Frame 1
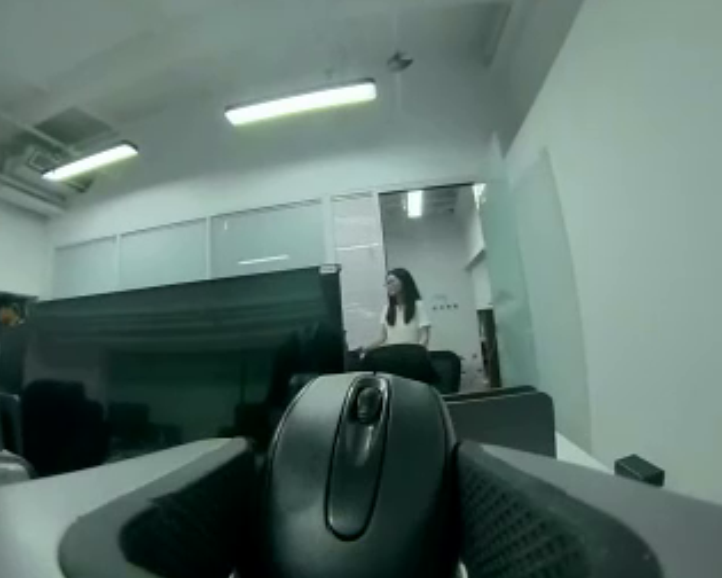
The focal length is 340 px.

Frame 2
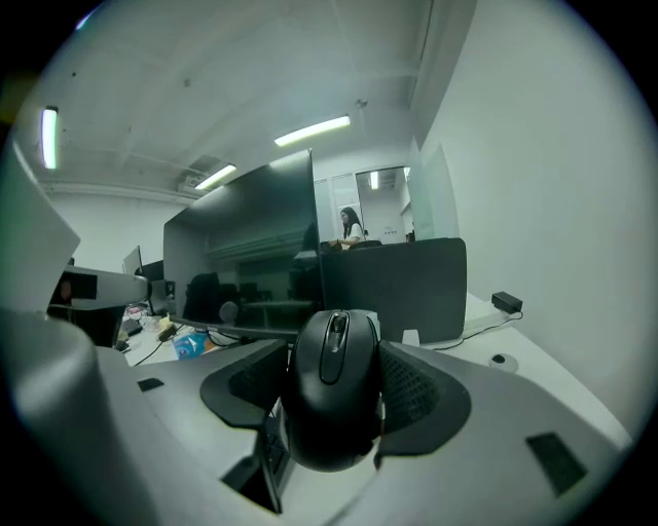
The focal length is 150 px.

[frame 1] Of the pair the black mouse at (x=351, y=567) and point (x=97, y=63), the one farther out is point (x=97, y=63).
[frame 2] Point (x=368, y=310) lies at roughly 33 cm from the camera.
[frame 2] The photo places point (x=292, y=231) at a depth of 28 cm.
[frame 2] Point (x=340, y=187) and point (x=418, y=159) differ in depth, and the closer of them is point (x=418, y=159).
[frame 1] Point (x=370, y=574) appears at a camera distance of 7 cm.
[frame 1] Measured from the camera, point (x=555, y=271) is 230 cm away.
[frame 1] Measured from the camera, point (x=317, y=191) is 339 cm away.
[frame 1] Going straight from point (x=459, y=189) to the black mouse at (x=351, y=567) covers 367 cm.
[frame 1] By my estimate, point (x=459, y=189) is 342 cm from the camera.
